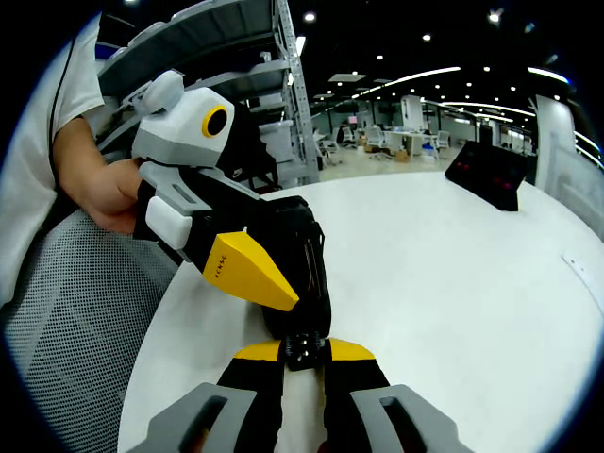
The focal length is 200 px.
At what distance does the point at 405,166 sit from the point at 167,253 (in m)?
4.018

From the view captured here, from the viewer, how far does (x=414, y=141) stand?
12.066ft

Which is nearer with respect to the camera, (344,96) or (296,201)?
(296,201)

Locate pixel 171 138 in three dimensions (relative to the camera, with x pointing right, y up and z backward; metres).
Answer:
(-0.085, 0.065, -0.094)

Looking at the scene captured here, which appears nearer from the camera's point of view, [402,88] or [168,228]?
[168,228]

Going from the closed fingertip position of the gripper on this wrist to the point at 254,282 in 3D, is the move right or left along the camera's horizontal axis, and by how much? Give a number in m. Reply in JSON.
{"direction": "left", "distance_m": 0.030}

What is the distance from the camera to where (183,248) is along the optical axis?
0.323 feet

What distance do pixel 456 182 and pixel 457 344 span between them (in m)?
0.433

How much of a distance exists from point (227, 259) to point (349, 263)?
0.141m

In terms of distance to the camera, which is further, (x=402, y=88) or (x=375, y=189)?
(x=402, y=88)

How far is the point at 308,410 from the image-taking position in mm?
89

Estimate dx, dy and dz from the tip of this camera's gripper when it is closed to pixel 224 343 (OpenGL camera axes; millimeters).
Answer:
(-71, -25, -16)

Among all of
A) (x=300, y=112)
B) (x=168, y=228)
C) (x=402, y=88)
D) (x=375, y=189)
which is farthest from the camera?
(x=402, y=88)

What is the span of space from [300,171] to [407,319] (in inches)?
38.49

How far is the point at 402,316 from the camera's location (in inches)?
5.35

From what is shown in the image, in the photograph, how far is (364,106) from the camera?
4827mm

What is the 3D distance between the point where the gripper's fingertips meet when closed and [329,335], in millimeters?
23

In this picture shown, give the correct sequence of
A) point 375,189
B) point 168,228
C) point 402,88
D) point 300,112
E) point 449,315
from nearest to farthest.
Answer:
1. point 168,228
2. point 449,315
3. point 375,189
4. point 300,112
5. point 402,88

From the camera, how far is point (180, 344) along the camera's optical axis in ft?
0.458

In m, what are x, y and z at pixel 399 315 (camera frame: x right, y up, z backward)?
(0.075, -0.060, -0.137)

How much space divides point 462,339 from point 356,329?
8.7 cm

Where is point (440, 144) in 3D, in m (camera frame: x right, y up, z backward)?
(3.458, 2.428, -3.810)

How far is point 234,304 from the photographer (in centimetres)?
18.2

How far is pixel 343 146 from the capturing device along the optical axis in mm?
5061

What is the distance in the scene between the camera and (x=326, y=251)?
0.233 m

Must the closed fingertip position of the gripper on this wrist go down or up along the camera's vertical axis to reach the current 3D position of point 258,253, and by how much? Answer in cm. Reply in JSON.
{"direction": "up", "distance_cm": 5.4}

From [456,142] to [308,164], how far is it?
17.726ft
